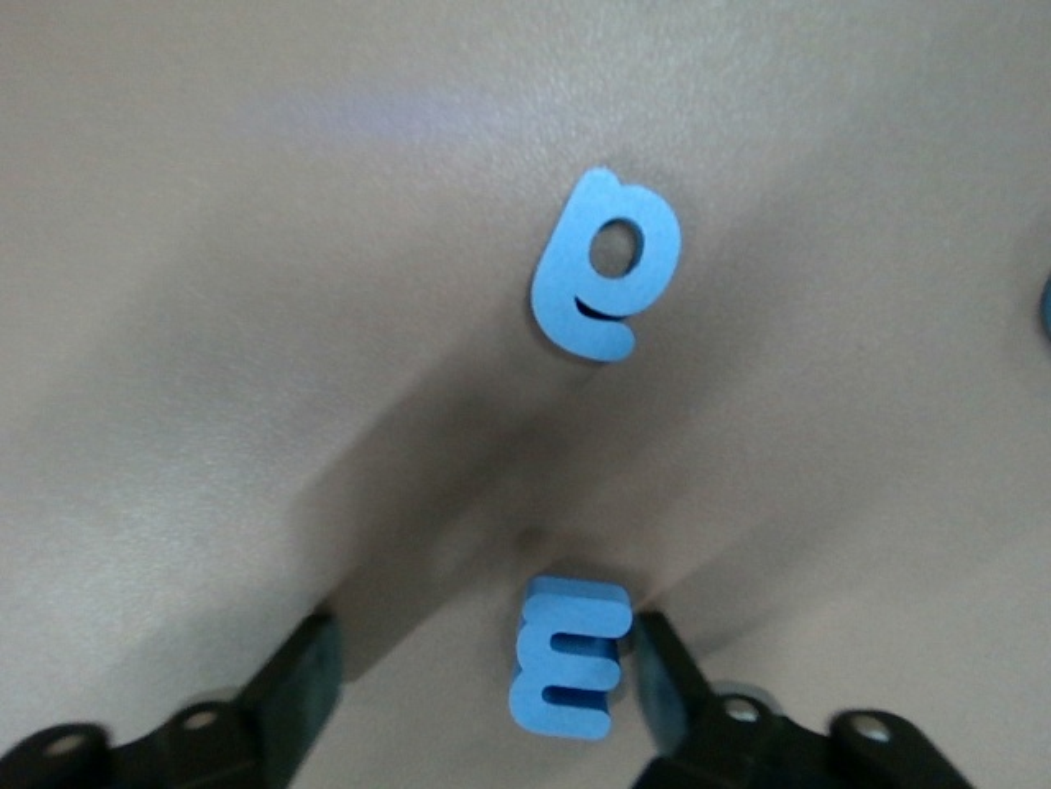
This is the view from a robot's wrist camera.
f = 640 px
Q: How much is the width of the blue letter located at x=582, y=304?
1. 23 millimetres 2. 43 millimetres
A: 1
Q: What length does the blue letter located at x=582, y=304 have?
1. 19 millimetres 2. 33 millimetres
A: 2
